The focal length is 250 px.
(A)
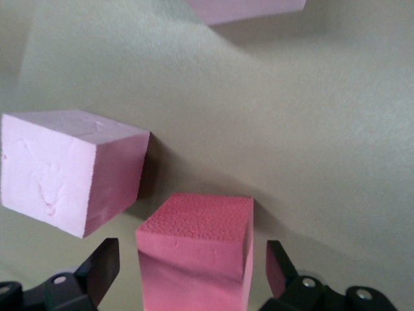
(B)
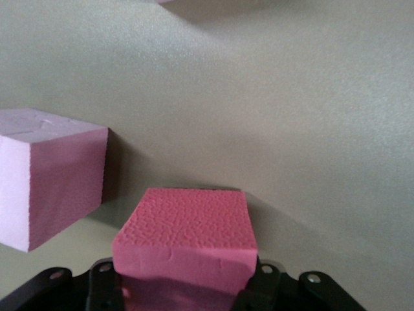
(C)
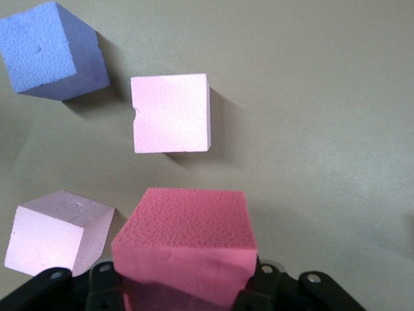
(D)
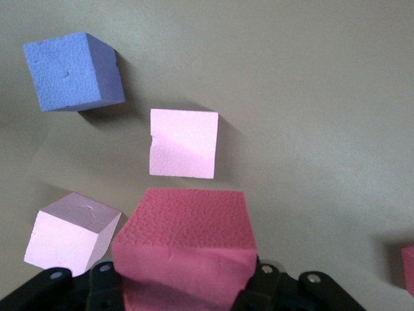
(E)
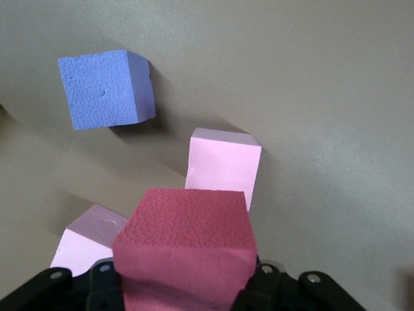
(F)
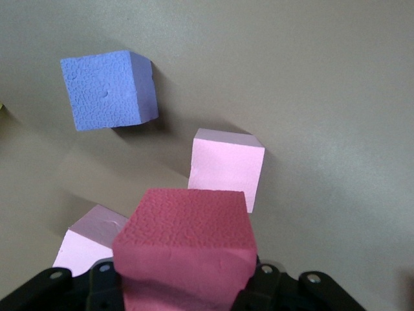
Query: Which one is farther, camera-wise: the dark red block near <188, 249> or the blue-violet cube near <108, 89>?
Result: the blue-violet cube
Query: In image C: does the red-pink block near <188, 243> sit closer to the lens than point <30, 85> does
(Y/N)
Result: Y
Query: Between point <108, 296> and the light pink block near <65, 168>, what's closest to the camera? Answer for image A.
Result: That's the light pink block near <65, 168>.
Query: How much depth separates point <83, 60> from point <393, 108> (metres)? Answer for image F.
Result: 0.054 m farther.
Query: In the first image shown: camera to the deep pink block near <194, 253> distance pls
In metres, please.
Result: Depth: 0.131 m.
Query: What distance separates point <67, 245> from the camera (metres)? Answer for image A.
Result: The depth is 0.233 m.
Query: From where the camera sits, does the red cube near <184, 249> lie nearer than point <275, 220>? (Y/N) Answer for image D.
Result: Y
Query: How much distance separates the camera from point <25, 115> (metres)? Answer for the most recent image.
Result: That's 0.274 m.
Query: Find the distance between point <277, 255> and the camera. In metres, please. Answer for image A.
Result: About 0.123 m.
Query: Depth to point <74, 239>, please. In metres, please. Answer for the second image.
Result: I'd estimate 0.198 m.
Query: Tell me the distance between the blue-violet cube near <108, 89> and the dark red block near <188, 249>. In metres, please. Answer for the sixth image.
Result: Roughly 0.158 m.
